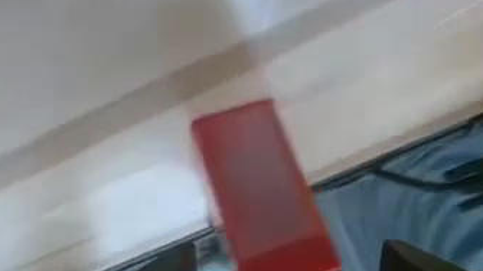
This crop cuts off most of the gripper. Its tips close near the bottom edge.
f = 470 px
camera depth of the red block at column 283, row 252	13cm
